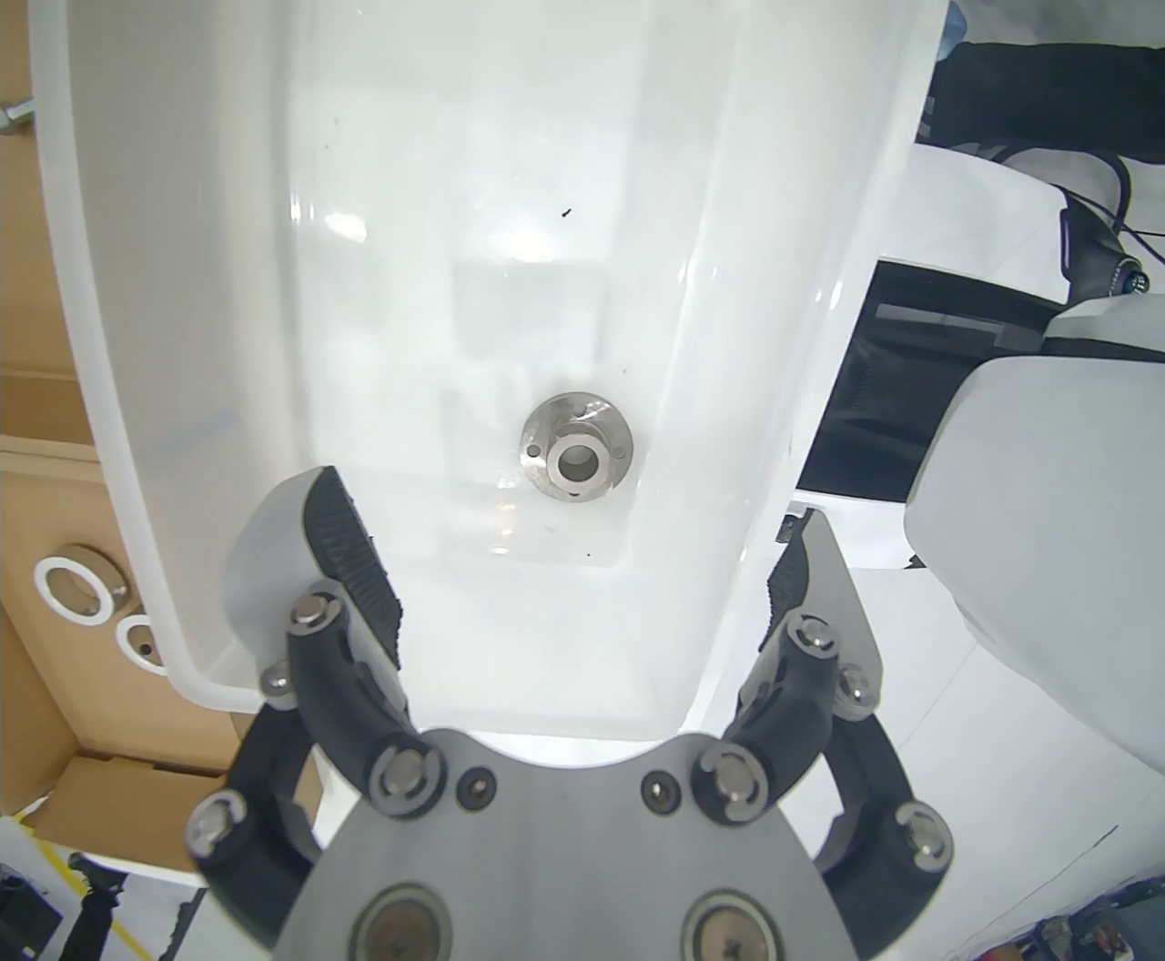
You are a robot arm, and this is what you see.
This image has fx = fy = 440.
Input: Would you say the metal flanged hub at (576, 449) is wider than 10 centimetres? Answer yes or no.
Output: no
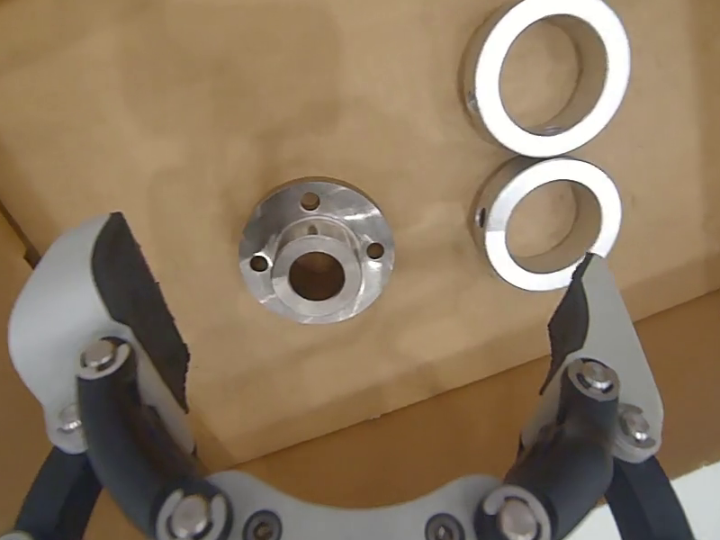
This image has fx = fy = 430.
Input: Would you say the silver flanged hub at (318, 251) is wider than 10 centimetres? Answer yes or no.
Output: no
